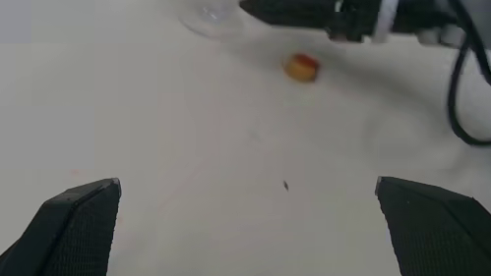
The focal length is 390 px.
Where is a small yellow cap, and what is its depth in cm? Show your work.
Location: (302, 67)
Edges: (286, 60), (316, 75)
Span in the image = √((316 - 286)² + (75 - 60)²) = 34 px
Physical span ≈ 3.0 cm
Distance from the camera = focal length · physical span / span in the image = 390 · 3.0 / 34 = 34.4 cm
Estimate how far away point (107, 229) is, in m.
0.095
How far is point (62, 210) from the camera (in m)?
0.075
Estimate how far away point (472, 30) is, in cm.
25.9
